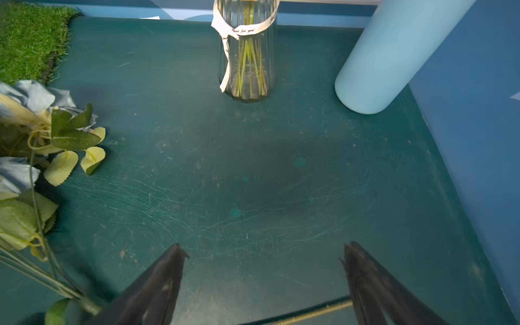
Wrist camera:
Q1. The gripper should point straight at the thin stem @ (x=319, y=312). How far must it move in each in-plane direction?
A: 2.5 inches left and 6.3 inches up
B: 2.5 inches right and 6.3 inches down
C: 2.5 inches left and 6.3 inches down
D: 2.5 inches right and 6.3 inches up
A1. B

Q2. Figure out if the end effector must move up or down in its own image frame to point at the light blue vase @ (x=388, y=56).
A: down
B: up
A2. B

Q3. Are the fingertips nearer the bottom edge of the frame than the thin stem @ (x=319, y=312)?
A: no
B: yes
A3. A

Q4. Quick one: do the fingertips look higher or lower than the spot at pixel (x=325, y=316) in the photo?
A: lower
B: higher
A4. B

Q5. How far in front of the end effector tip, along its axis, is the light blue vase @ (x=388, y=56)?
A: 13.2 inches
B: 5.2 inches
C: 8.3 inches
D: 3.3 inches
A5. C

